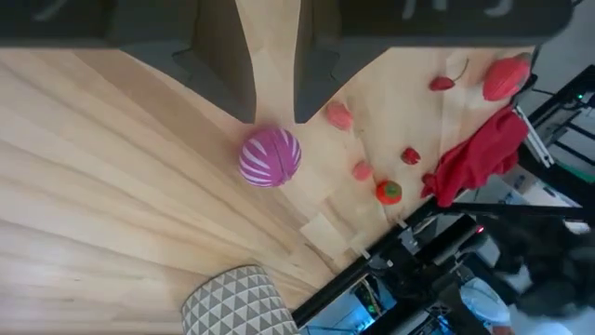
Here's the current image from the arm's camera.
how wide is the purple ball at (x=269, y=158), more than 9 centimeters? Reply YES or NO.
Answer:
NO.
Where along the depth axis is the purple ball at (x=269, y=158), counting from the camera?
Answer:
24.5 centimeters.
